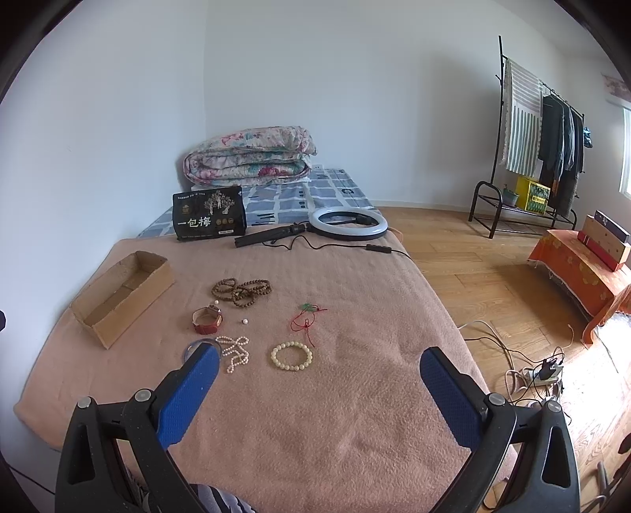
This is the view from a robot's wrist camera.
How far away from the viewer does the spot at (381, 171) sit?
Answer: 68.3 inches.
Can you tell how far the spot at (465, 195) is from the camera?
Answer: 72.5 inches.
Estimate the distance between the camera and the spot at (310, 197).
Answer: 41.6 inches.
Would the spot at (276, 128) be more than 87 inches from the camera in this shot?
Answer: No.
